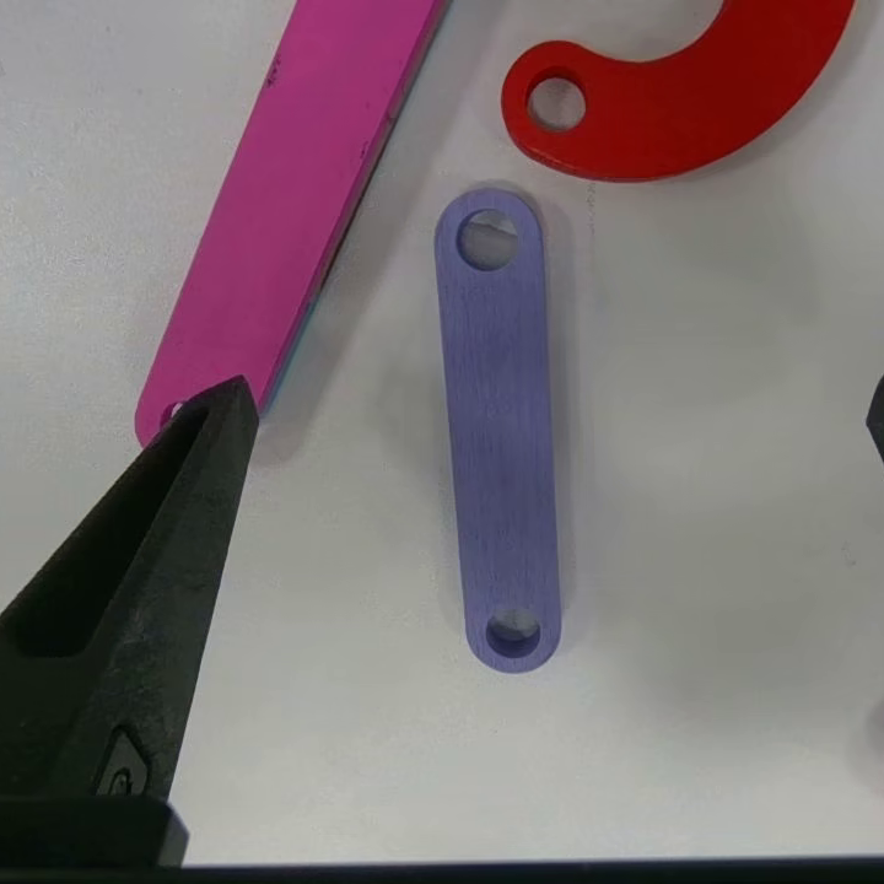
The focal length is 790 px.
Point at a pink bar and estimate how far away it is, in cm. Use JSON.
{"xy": [355, 41], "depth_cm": 12.3}
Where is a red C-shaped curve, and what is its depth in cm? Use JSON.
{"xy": [678, 108], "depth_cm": 12.7}
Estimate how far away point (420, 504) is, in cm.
15.0
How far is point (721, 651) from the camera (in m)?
0.153
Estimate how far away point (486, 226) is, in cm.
13.6
